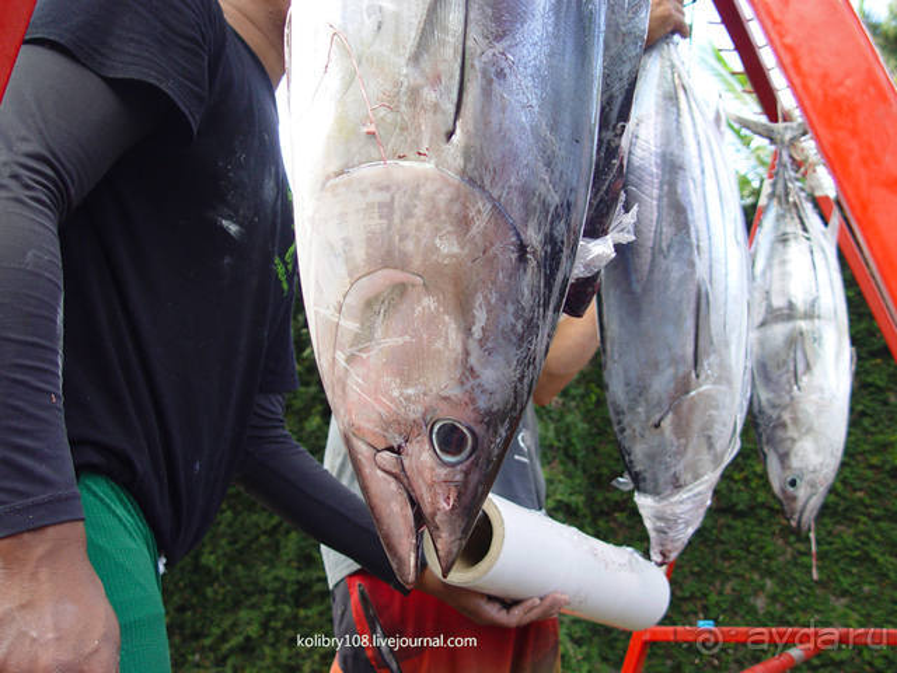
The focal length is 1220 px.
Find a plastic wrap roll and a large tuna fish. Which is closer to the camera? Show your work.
Plastic wrap roll: at (558, 565), depth ≈ 157.2 cm
Large tuna fish: at (676, 307), depth ≈ 137.6 cm
Comparison: 137.6 < 157.2
Closer to the camera: large tuna fish
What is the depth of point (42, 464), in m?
0.967
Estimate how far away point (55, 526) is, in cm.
96.3
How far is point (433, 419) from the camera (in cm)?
90.0
